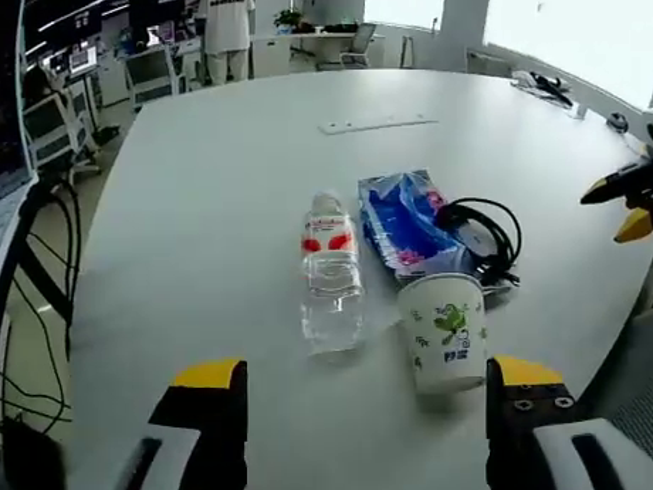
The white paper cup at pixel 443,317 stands 6.4 centimetres high.
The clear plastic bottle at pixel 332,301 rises 5.6 centimetres from the work surface.
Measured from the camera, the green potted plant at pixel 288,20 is 291.4 centimetres away.
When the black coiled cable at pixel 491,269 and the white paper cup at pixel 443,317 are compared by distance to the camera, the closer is the white paper cup.
